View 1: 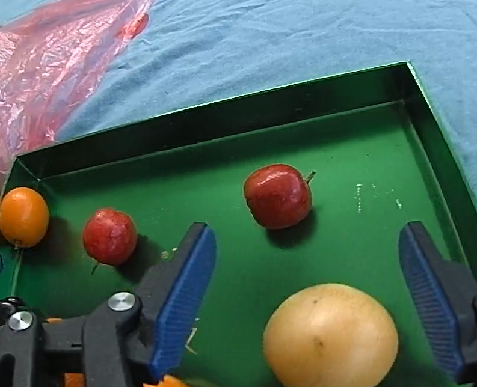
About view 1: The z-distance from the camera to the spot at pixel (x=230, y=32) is 31 centimeters.
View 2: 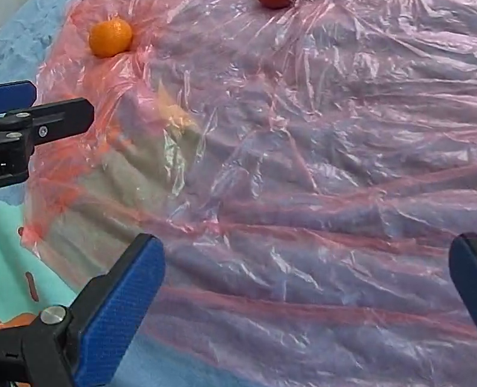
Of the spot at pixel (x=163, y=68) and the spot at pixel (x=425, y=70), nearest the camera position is the spot at pixel (x=425, y=70).
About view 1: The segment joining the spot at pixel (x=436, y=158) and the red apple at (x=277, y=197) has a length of 9 centimeters.
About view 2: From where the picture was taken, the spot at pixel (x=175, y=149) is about 25 centimeters away.
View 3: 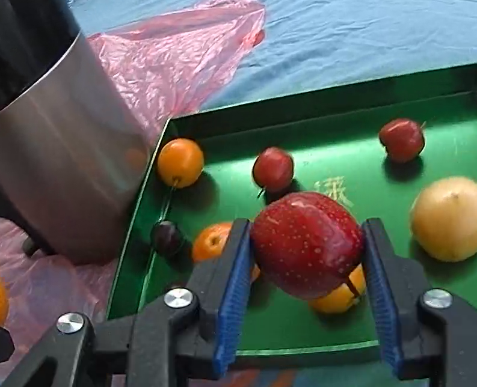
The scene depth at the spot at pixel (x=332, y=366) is 19 centimeters.
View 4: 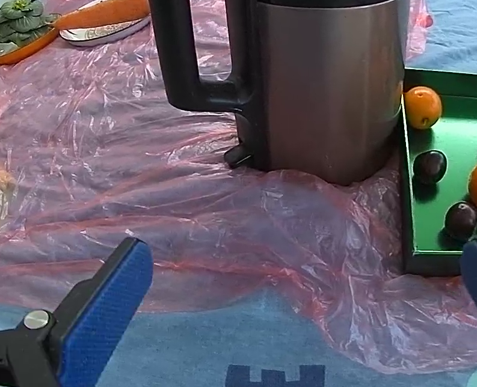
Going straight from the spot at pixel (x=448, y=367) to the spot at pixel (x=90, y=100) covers 44 centimeters.
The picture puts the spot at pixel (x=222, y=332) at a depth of 23 centimeters.
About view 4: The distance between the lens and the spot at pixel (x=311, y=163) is 29 centimeters.
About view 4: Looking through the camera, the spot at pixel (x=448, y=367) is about 18 centimeters away.
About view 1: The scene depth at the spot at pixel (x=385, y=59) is 24 centimeters.
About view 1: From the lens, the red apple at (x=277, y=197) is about 18 centimeters away.
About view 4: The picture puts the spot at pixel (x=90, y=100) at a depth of 42 centimeters.
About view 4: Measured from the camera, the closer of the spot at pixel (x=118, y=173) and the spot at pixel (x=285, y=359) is the spot at pixel (x=285, y=359).
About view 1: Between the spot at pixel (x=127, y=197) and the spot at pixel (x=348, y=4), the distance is 25 centimeters.
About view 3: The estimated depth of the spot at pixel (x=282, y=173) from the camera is 27 centimeters.
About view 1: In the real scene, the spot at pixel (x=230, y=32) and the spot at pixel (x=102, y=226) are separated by 21 centimeters, point to point.
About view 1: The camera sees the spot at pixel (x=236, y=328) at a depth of 18 centimeters.
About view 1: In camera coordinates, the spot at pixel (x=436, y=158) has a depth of 17 centimeters.
